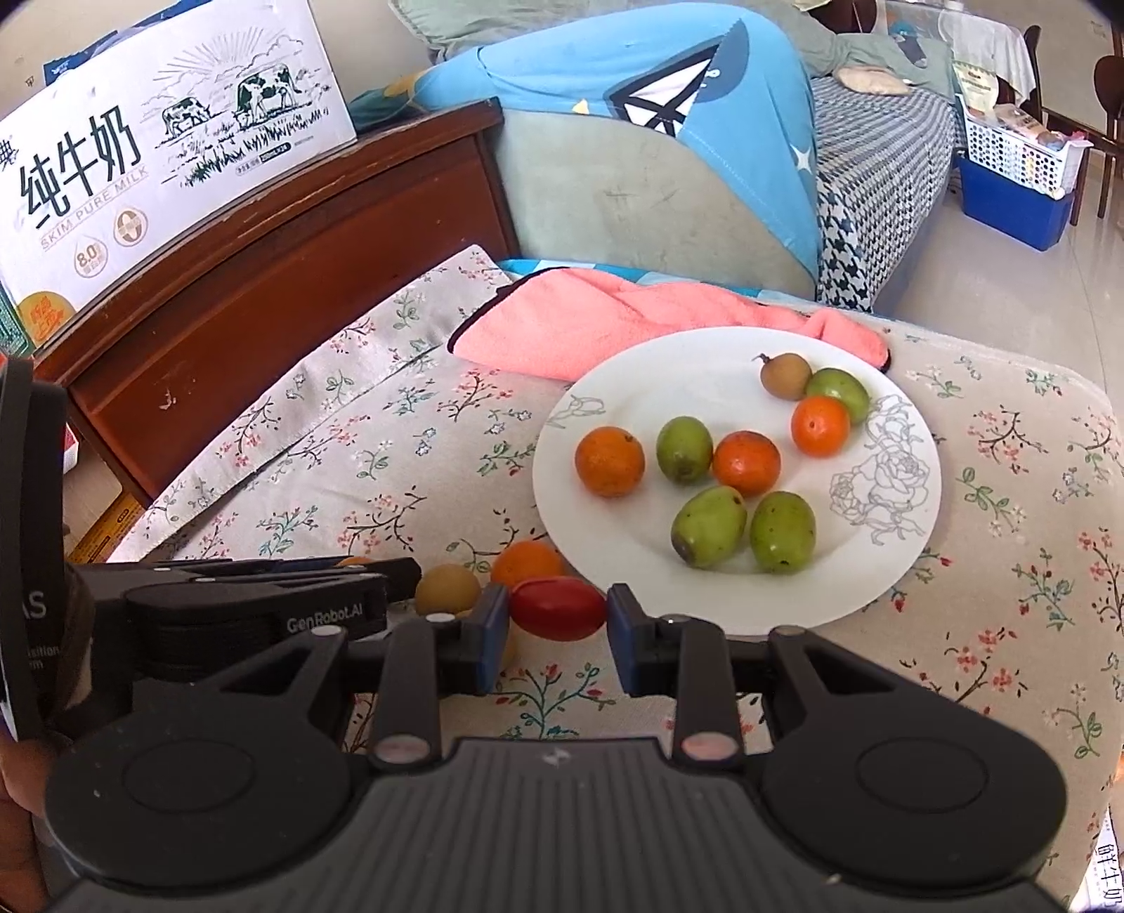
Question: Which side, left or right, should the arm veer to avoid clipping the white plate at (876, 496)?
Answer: left

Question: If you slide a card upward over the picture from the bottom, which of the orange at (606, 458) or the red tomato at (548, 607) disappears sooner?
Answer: the red tomato

